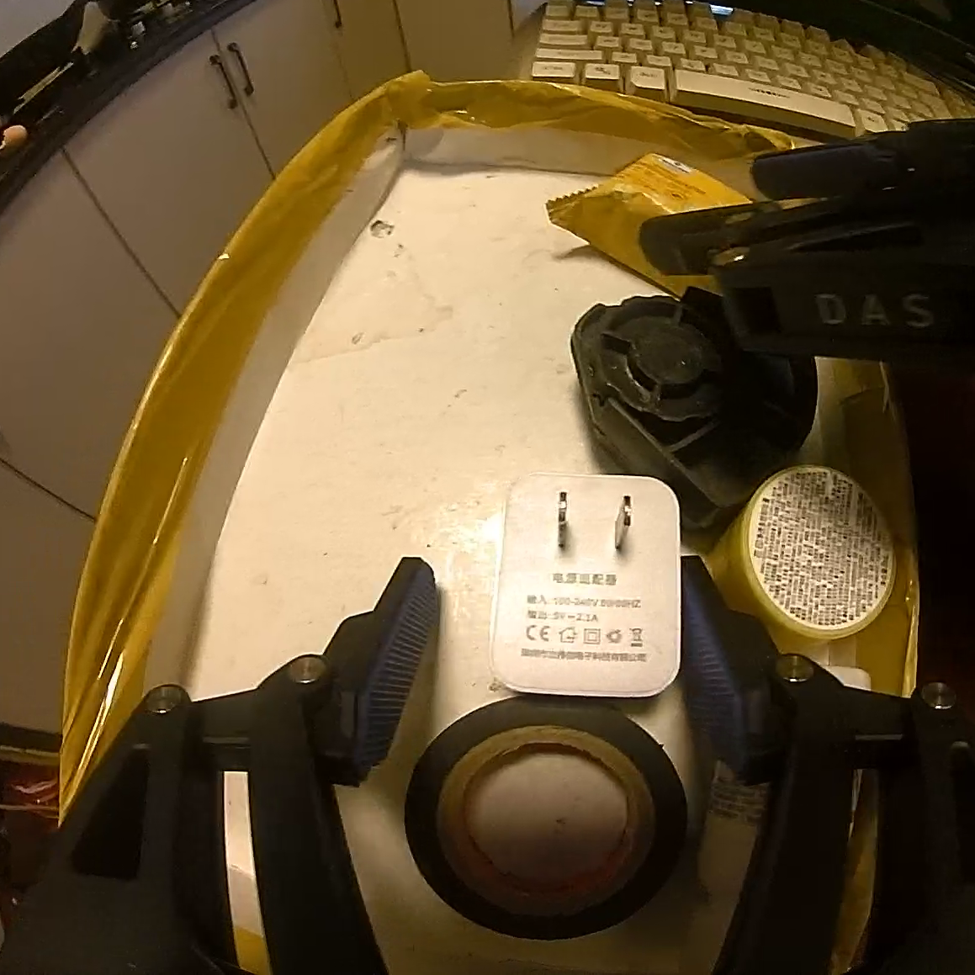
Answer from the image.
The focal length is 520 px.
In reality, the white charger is 0.039 m wide.
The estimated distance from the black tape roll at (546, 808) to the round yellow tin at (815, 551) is 0.085 m.
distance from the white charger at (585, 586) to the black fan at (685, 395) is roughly 0.053 m
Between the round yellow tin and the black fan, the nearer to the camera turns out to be the round yellow tin.
